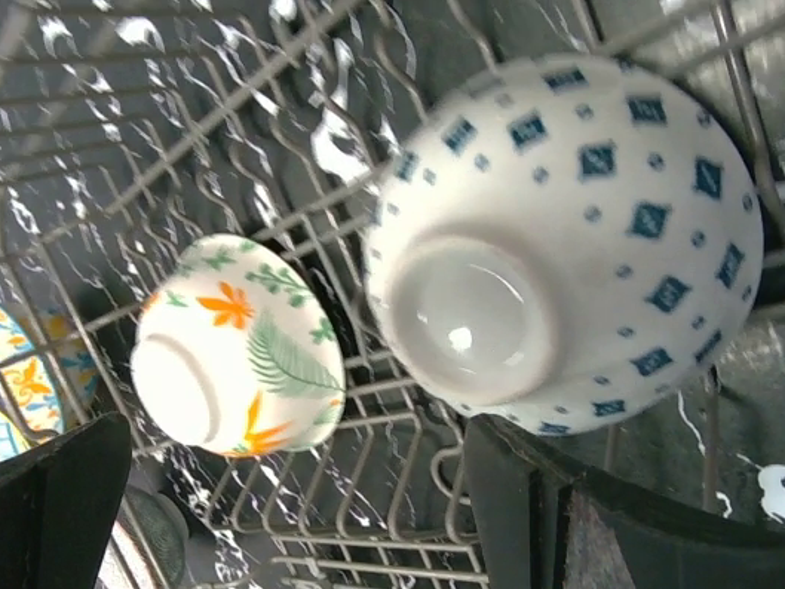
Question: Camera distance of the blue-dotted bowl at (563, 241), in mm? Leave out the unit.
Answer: 136

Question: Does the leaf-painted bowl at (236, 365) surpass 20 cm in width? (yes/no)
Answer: no

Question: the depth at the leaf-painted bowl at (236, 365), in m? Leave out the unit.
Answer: 0.250

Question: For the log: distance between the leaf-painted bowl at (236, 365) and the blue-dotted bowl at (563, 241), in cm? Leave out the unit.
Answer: 15.1

